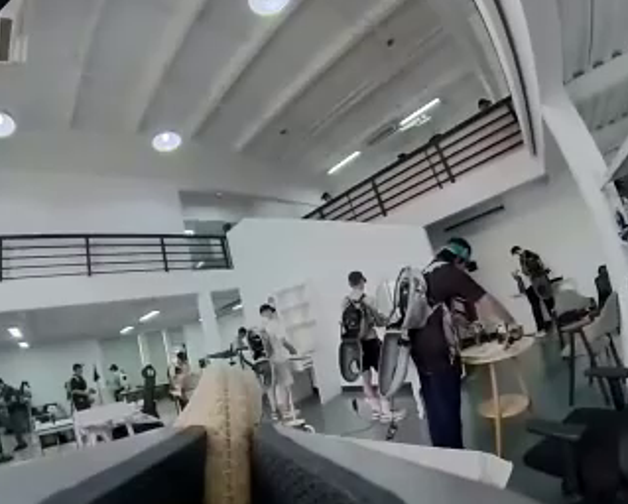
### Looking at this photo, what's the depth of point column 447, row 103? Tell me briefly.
Point column 447, row 103 lies at roughly 733.2 centimetres from the camera.

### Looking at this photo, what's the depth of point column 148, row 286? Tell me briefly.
Point column 148, row 286 lies at roughly 460.2 centimetres from the camera.

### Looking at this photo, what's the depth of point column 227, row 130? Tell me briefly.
Point column 227, row 130 lies at roughly 673.9 centimetres from the camera.

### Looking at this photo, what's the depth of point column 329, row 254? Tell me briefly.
Point column 329, row 254 lies at roughly 465.6 centimetres from the camera.

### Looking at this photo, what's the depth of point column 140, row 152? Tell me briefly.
Point column 140, row 152 lies at roughly 543.6 centimetres from the camera.

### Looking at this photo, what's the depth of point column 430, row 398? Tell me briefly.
Point column 430, row 398 lies at roughly 185.9 centimetres from the camera.

